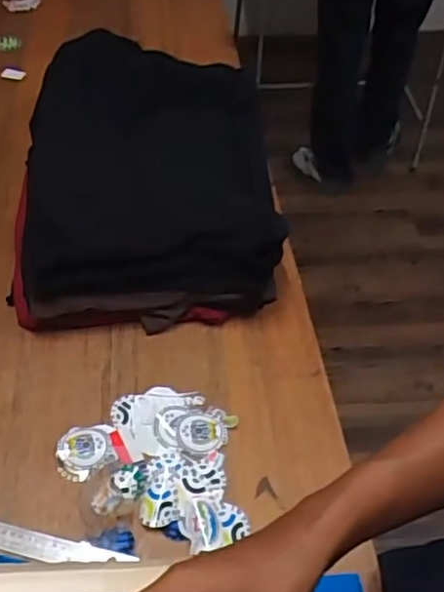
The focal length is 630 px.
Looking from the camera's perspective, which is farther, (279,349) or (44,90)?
(44,90)

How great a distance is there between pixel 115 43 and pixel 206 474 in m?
0.732

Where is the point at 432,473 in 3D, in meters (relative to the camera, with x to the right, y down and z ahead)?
(0.133, 0.116, 0.416)

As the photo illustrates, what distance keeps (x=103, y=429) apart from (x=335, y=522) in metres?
0.429

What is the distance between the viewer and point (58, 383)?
809 millimetres

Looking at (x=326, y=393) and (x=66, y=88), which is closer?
(x=326, y=393)

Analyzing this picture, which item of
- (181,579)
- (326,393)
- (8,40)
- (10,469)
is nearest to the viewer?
(181,579)

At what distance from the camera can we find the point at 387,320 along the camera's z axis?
1.991 meters

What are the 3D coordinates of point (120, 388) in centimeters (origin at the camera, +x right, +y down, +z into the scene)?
(-13.5, 12.4, 80.8)

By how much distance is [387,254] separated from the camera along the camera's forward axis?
7.087 feet

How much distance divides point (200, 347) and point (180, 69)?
0.550 metres

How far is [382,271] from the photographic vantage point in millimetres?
2114

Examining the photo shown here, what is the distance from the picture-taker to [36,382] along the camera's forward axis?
0.807 m

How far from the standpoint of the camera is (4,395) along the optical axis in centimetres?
78.5

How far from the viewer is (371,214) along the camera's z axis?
2.267 m

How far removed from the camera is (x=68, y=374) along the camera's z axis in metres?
0.817

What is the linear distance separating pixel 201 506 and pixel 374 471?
13.59 inches

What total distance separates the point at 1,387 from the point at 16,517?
17.9 cm

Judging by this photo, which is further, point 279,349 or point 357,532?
point 279,349

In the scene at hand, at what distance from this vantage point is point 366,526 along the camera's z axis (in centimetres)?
39.9

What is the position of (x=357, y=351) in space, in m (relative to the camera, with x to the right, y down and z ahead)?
(0.383, 0.171, 1.884)

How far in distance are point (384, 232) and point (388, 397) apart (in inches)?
25.82

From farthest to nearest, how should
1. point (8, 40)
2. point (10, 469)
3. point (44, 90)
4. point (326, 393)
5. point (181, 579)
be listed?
point (8, 40), point (44, 90), point (326, 393), point (10, 469), point (181, 579)
